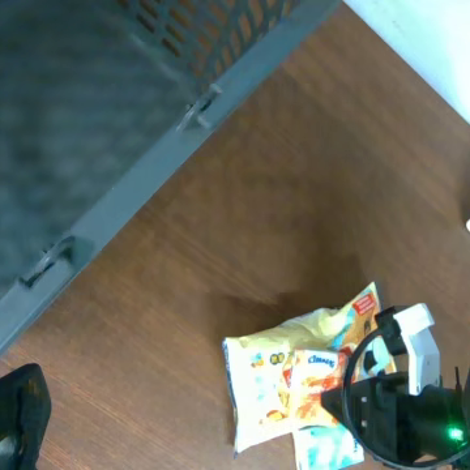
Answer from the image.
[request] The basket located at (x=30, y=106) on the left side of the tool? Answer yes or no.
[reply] Yes.
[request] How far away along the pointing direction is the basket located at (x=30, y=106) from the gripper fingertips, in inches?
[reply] It's 14.6 in.
